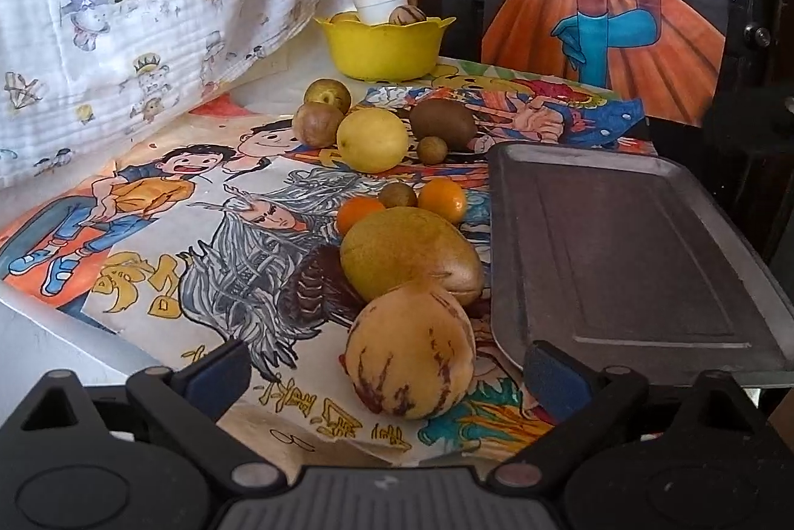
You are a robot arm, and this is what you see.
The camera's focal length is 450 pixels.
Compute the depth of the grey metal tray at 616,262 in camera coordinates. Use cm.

26.5 centimeters.

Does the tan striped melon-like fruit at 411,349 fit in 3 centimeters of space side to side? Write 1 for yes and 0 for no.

0

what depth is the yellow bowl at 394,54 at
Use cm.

60.9 centimeters.

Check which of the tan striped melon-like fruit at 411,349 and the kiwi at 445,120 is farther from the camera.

The kiwi.

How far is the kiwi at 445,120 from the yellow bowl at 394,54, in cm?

25.9 centimeters.

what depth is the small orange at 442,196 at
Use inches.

11.5 inches.

